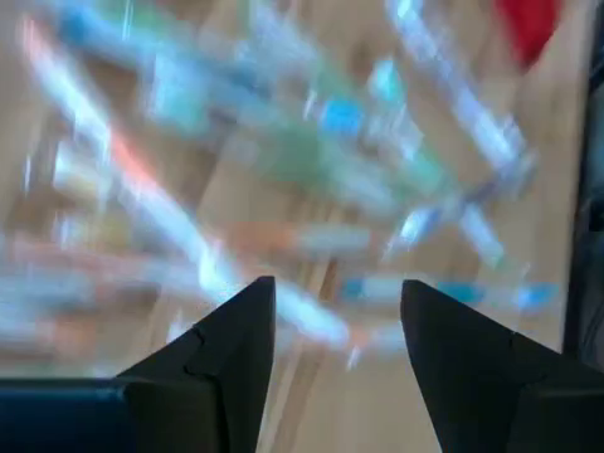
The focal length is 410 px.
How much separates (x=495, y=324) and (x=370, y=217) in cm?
20.1

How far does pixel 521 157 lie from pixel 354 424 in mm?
275

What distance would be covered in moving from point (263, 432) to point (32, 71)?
0.722 ft

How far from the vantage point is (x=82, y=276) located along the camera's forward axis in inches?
7.31

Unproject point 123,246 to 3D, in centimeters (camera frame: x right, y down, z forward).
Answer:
(-8.5, 0.9, 19.2)

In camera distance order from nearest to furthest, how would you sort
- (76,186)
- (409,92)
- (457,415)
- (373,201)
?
(457,415) → (76,186) → (373,201) → (409,92)

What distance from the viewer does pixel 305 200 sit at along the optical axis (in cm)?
25.7

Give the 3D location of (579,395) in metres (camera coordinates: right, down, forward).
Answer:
(0.033, 0.020, 0.048)

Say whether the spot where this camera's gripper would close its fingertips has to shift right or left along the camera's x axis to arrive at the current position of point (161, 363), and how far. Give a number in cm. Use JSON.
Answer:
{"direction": "left", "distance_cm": 3.1}

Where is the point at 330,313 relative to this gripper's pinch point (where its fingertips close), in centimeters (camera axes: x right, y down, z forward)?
(0.8, 3.3, 13.7)

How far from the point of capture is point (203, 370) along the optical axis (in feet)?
0.20

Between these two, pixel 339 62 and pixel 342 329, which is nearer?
pixel 342 329

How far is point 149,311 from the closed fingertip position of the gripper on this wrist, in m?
0.12

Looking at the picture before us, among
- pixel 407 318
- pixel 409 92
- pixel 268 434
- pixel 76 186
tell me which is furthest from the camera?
pixel 409 92

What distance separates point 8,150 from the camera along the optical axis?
18.9cm

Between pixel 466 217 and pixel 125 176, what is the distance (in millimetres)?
245

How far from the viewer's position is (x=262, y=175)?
247 millimetres

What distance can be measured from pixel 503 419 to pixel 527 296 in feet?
1.03

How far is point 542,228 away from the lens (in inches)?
14.24

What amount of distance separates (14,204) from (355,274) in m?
0.19

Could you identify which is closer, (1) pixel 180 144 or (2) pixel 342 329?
(1) pixel 180 144

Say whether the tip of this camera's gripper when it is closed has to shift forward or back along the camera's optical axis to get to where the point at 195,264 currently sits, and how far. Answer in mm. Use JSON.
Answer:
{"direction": "forward", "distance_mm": 87}

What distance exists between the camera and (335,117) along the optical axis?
27.5 cm

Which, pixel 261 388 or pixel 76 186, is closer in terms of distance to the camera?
pixel 261 388

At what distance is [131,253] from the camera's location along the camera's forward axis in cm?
19.4

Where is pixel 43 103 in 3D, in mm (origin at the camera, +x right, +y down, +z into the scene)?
(-127, -60, 199)

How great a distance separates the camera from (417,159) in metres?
0.30
